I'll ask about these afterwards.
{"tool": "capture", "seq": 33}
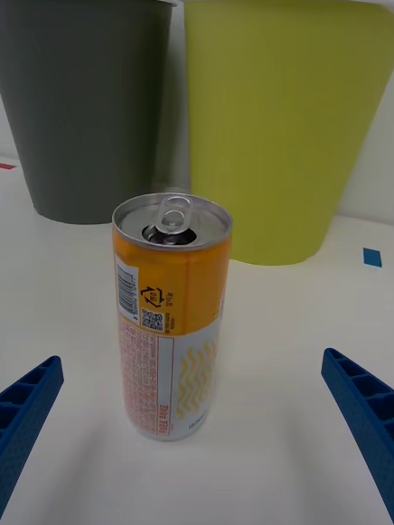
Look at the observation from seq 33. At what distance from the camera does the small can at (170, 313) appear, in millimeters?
Its depth is about 145 mm.
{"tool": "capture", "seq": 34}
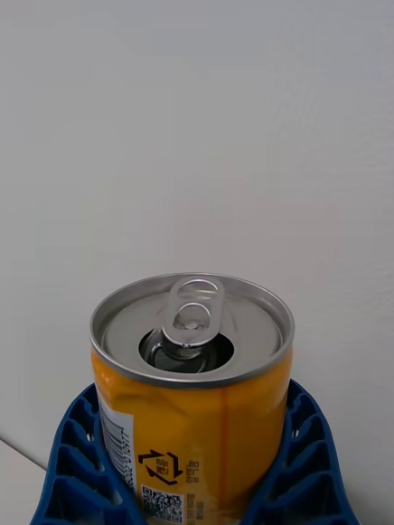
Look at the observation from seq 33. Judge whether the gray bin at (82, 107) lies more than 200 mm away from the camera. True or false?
true
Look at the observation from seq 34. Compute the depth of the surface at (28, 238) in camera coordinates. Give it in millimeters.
It's about 353 mm away.
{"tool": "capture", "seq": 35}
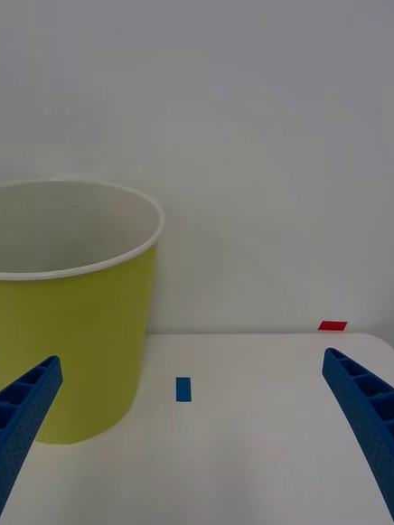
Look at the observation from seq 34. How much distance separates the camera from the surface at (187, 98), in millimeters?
Somewhere near 223 mm.
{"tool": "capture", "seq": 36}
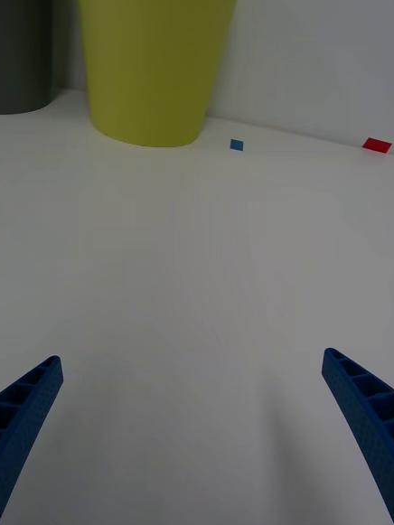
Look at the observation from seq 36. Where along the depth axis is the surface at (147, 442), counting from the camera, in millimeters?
Estimated at 179 mm.
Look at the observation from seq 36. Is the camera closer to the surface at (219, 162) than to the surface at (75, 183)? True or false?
false
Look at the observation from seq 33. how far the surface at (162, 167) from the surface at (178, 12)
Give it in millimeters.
About 197 mm apart.
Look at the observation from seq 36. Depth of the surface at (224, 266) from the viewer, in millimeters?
That's 300 mm.
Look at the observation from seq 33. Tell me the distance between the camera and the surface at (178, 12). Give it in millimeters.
It's 433 mm away.
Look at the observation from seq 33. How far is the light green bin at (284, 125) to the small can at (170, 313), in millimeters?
Somewhere around 211 mm.
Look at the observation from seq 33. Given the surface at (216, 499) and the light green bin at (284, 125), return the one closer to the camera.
The surface at (216, 499) sits closer.
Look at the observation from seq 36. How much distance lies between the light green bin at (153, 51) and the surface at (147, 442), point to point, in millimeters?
Looks like 380 mm.
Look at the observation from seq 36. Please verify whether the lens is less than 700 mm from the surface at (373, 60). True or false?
true
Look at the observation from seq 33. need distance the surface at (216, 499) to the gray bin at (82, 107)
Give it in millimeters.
It comes to 339 mm.
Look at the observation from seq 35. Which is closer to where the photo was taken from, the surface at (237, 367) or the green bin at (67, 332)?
The green bin at (67, 332) is in front.
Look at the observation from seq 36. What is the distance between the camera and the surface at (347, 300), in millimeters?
Its depth is about 295 mm.
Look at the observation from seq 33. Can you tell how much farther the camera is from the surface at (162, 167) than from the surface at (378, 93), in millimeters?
I'd say 238 mm.
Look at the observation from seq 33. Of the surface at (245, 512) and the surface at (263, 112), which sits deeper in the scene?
The more distant is the surface at (263, 112).
